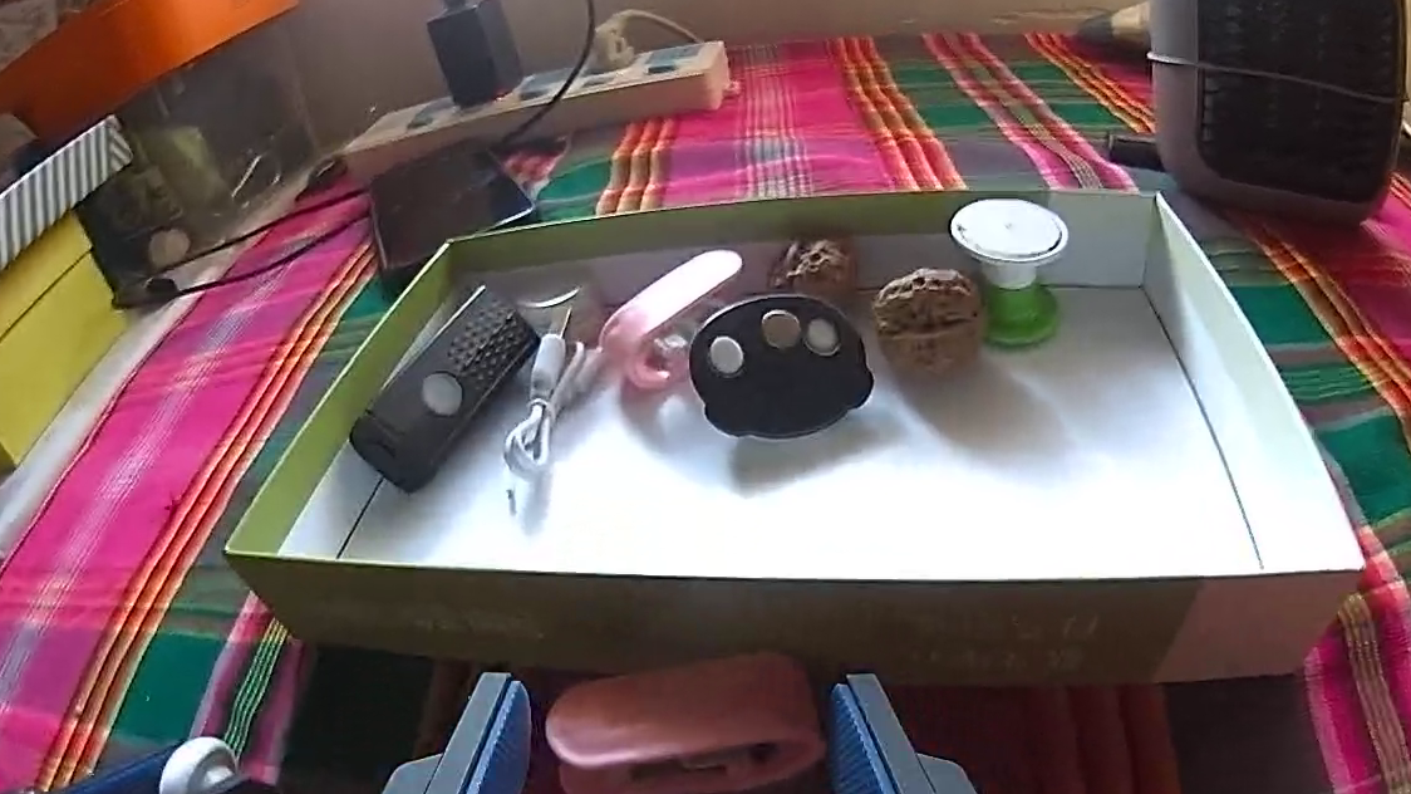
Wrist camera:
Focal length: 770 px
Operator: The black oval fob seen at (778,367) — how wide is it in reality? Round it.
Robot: In reality, the black oval fob seen at (778,367) is 5 centimetres wide.
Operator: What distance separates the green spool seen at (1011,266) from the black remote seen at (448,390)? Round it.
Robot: Between the green spool seen at (1011,266) and the black remote seen at (448,390), the distance is 16 centimetres.
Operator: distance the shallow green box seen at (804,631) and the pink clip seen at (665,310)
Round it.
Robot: The real-world distance between the shallow green box seen at (804,631) and the pink clip seen at (665,310) is approximately 11 centimetres.
